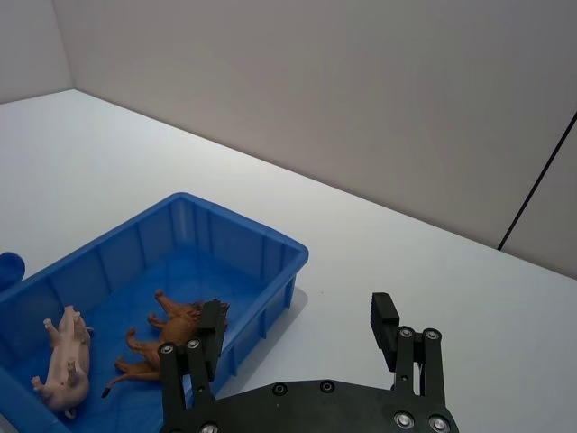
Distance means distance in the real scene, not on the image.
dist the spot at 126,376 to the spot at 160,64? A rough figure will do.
About 59 centimetres.
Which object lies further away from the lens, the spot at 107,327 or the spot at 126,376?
The spot at 107,327.
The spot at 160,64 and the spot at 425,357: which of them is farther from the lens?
The spot at 160,64.
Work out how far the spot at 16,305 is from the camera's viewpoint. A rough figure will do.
About 29 centimetres.
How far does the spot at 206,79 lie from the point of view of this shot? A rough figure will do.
About 65 centimetres.
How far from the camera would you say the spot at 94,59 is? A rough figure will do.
About 79 centimetres.
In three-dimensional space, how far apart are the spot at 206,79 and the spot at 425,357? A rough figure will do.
About 63 centimetres.
